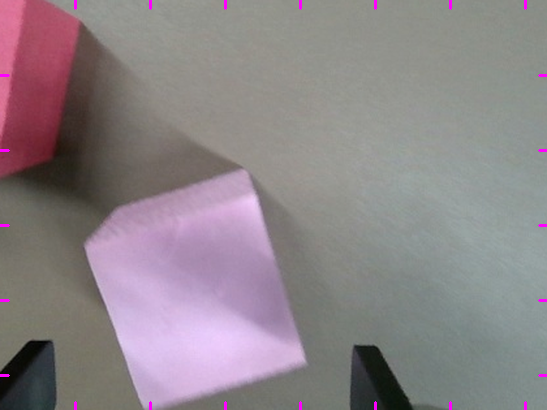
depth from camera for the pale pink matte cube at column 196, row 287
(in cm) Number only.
16.2

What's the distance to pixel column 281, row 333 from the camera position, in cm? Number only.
16.9

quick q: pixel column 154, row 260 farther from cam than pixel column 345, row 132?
Nope

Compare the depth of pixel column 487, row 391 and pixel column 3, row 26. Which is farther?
pixel column 487, row 391

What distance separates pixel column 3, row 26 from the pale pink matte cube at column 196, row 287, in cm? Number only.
9.9

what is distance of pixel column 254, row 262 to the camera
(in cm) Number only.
16.2

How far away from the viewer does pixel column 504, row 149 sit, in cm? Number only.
23.3

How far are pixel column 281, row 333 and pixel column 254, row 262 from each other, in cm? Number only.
2.6

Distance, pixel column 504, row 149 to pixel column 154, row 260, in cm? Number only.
16.6

